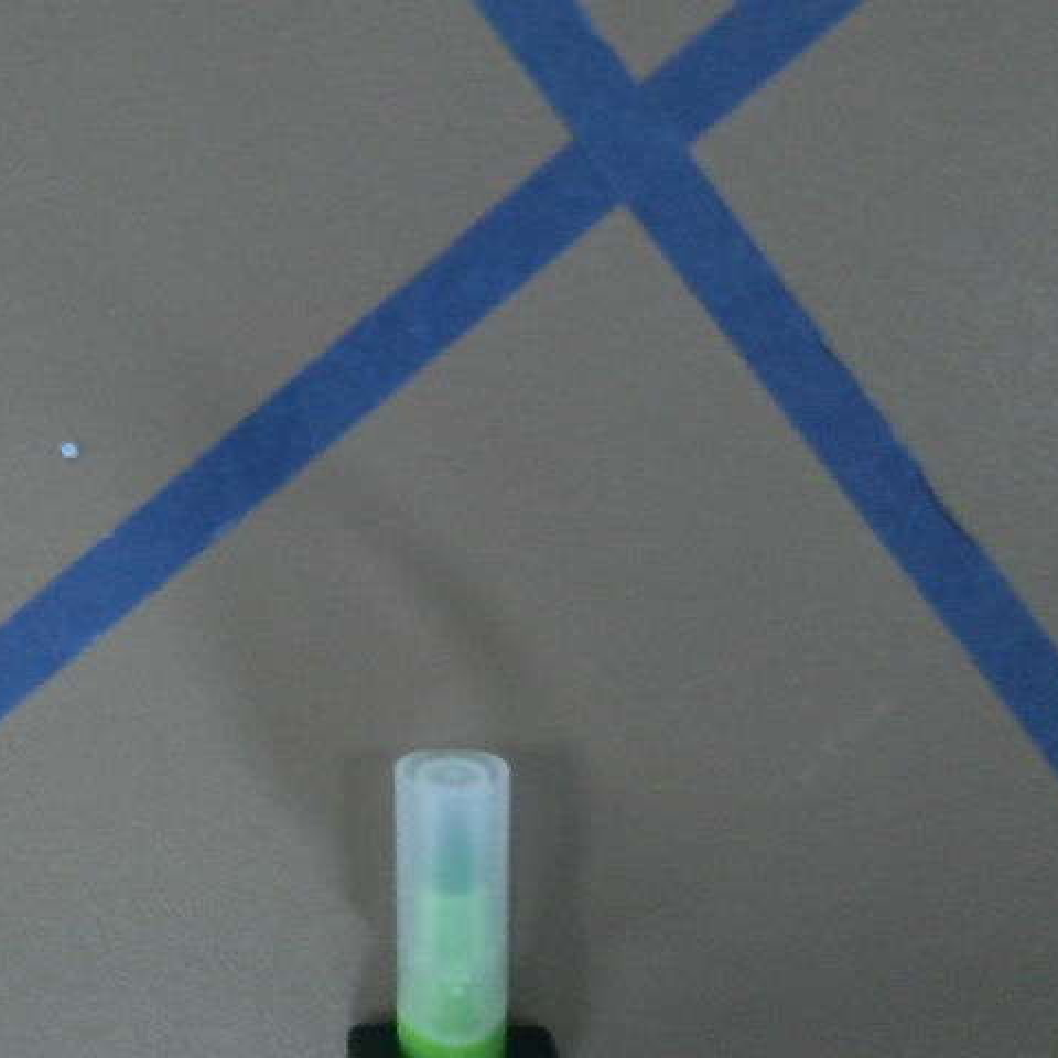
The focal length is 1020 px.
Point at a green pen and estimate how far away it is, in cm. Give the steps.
Pixel: (450, 794)
Opposite edges: (397, 904), (505, 904)
Span in the image = 505 - 397 = 108 px
Actual span ≈ 1.5 cm
Distance from the camera = focal length · actual span / span in the image = 1020 · 1.5 / 108 = 14.2 cm
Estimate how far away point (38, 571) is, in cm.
14.3
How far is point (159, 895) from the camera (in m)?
0.152
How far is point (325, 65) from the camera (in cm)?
13.0
